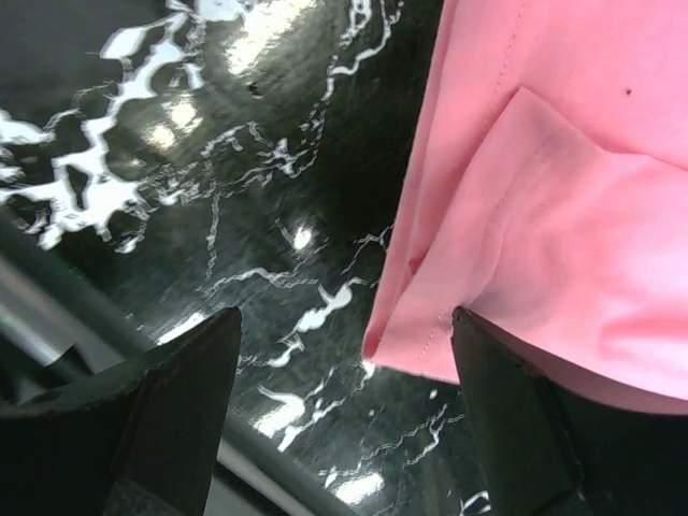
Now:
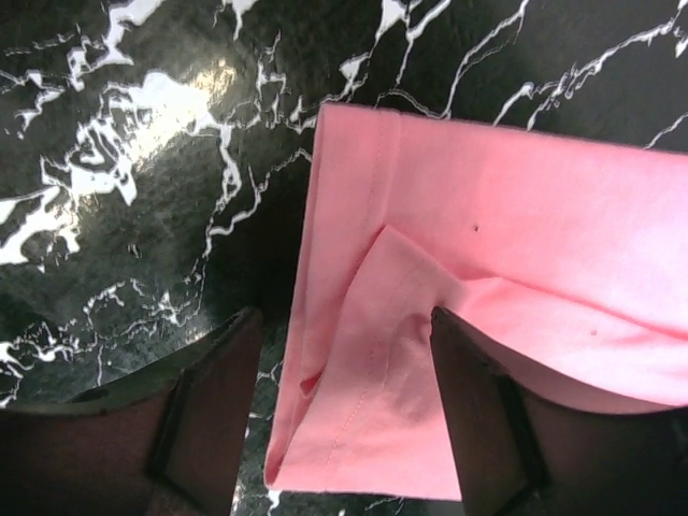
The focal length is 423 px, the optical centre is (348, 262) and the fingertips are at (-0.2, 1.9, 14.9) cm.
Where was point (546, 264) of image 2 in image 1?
out of view
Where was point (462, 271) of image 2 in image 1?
[605, 143]
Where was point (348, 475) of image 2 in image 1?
[446, 360]
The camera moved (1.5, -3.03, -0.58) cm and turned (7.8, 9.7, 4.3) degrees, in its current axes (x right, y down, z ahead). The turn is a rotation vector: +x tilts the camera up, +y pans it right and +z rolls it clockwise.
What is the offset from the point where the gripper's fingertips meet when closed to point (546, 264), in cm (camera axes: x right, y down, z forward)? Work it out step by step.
In image 1: out of view, so can't triangulate
Depth by eye ≈ 15.4 cm
Right of the camera = (x − centre x) × depth ÷ focal length = (546 − 348) × 15.4 ÷ 423 = 7.2 cm
Down from the camera = (y − centre y) × depth ÷ focal length = (264 − 262) × 15.4 ÷ 423 = 0.1 cm
Offset = (right, down, depth) − fingertips = (7.2, 0.1, 15.4) − (-0.2, 1.9, 14.9) = (7.4, -1.8, 0.5) cm
Would the fingertips close on that exact spot? no
